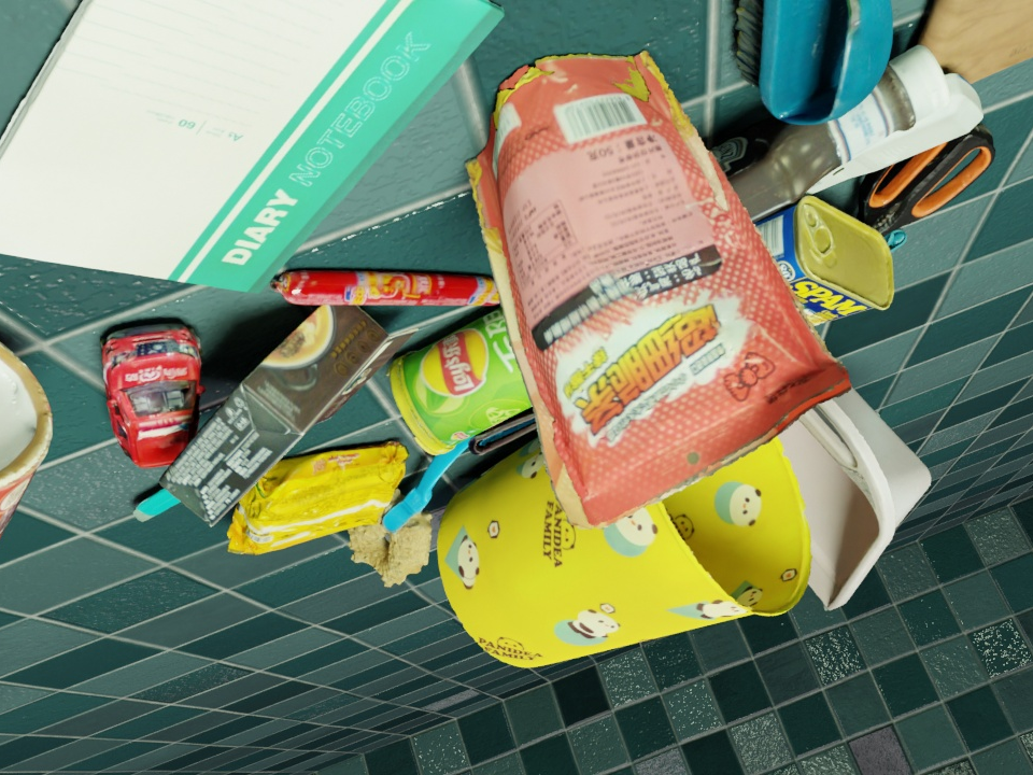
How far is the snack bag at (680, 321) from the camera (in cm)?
44.1
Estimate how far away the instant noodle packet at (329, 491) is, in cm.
77.9
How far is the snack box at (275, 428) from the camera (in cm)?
57.5
